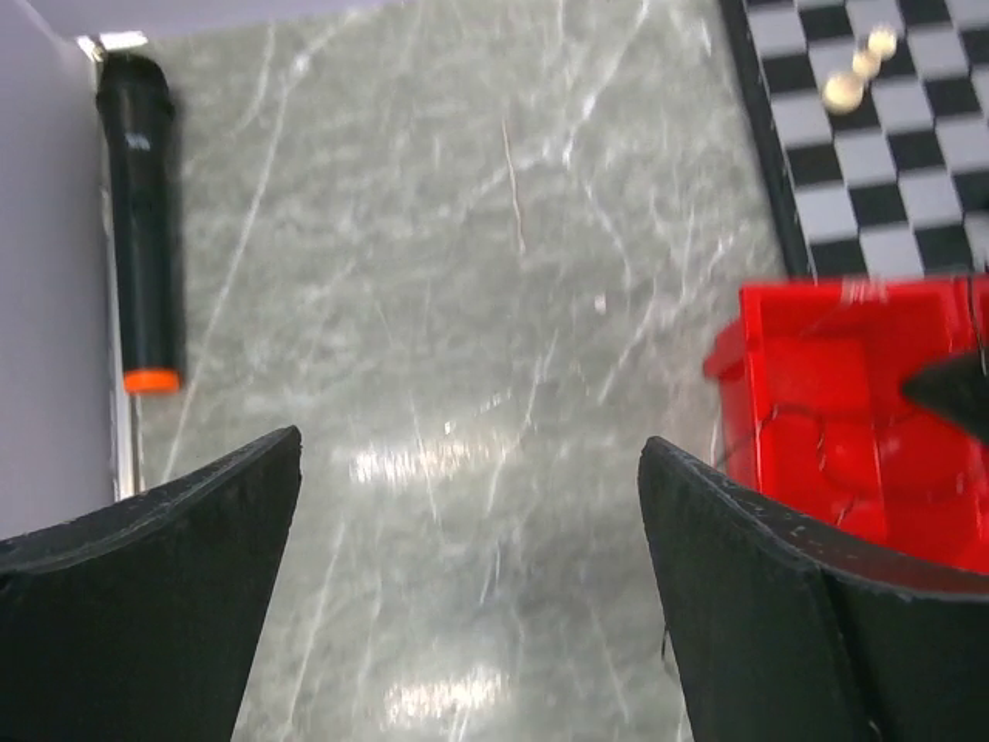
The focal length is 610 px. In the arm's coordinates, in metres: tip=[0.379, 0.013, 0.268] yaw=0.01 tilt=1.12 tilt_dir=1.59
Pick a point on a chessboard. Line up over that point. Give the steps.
Chessboard: pixel (876, 186)
Where the gripper would land: (495, 494)
Offset right in the picture ≈ 0.258 m
Offset up in the picture ≈ 0.206 m
Picture right, in the arm's axes = (cos(yaw), sin(yaw)) = (cos(0.01), sin(0.01)) = (1.000, 0.010)
Picture up, in the arm's axes = (-sin(yaw), cos(yaw)) = (-0.010, 1.000)
Move = offset right · picture right + offset up · picture up = 0.258 · (1.000, 0.010) + 0.206 · (-0.010, 1.000) = (0.256, 0.209) m
New position = tip + move = (0.379, 0.013) + (0.256, 0.209) = (0.635, 0.222) m
Distance to move = √(0.256² + 0.209²) = 0.330 m
Lined up to begin with (within 0.02 m)? 0.330 ≥ 0.02, so no
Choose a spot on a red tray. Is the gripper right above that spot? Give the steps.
Red tray: pixel (825, 436)
Where the gripper would land: (495, 494)
Offset right in the picture ≈ 0.216 m
Offset up in the picture ≈ 0.039 m
Picture right, in the arm's axes = (cos(yaw), sin(yaw)) = (cos(0.01), sin(0.01)) = (1.000, 0.010)
Picture up, in the arm's axes = (-sin(yaw), cos(yaw)) = (-0.010, 1.000)
Move = offset right · picture right + offset up · picture up = 0.216 · (1.000, 0.010) + 0.039 · (-0.010, 1.000) = (0.216, 0.041) m
New position = tip + move = (0.379, 0.013) + (0.216, 0.041) = (0.595, 0.054) m
Distance to move = √(0.216² + 0.041²) = 0.220 m
Lined up (within 0.02 m)? 0.220 ≥ 0.02, so no
